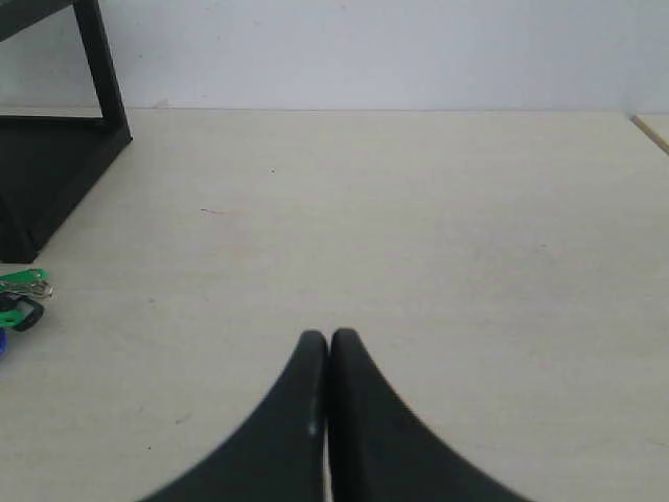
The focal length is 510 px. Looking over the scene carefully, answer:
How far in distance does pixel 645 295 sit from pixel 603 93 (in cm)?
36.4

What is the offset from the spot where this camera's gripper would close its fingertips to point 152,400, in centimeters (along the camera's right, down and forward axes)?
(-10.8, 7.0, 19.1)

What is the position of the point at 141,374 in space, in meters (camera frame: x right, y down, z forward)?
(-0.120, 0.092, 0.327)

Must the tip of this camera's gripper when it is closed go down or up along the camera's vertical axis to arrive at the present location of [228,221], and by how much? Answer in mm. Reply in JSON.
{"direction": "up", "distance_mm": 39}

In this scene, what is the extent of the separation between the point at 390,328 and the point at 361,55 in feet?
1.285

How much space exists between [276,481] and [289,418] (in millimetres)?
17

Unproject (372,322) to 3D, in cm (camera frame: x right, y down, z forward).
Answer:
(2.8, 6.6, 36.3)

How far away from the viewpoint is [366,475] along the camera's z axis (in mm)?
64

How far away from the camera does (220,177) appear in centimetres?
53.0

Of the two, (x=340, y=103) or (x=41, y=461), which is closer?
(x=41, y=461)

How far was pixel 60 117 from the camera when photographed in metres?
0.599

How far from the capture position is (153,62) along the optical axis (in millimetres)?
643

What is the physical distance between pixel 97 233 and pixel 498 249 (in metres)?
0.343

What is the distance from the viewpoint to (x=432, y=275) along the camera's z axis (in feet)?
1.326

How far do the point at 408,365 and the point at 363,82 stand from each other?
420 mm

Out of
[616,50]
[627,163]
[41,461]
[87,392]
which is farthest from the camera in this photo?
[616,50]

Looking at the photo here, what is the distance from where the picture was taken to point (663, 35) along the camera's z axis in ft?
1.998

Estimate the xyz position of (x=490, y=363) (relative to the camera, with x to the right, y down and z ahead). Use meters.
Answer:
(0.101, 0.086, 0.333)

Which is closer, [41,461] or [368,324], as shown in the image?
[41,461]

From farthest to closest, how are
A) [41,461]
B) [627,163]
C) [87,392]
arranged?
[627,163], [87,392], [41,461]

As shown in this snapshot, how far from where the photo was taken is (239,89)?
0.661m

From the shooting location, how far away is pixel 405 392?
0.315 meters

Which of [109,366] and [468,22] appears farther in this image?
[468,22]

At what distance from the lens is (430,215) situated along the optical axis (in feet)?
1.551

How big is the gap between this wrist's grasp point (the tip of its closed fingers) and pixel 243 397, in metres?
0.211

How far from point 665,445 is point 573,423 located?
1.89 inches

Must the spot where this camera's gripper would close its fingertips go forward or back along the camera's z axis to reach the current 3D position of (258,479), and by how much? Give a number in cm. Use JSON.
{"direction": "back", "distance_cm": 5.8}
